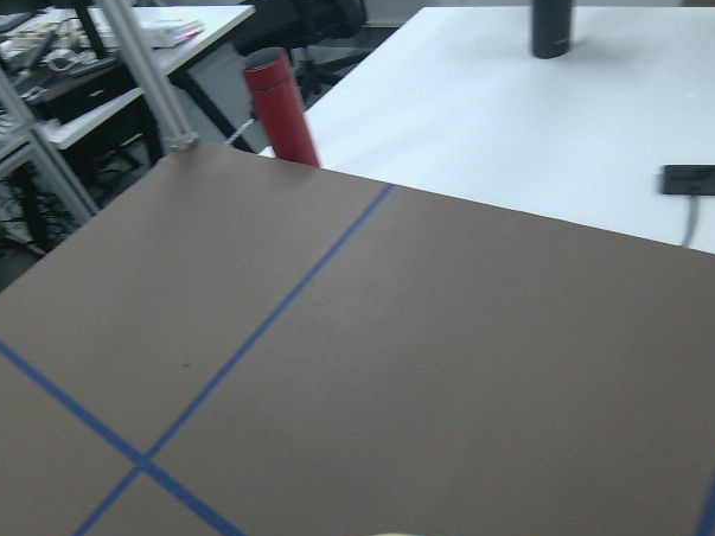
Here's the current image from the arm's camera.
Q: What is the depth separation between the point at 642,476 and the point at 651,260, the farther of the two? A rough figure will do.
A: 5 in.
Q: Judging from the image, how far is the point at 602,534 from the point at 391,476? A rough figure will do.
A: 6 in.
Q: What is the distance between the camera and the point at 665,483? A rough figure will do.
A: 15 in.
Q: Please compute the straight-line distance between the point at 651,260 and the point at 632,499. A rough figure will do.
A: 9 in.
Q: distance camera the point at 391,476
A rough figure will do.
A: 17 in.
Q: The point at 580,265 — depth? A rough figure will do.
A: 21 in.
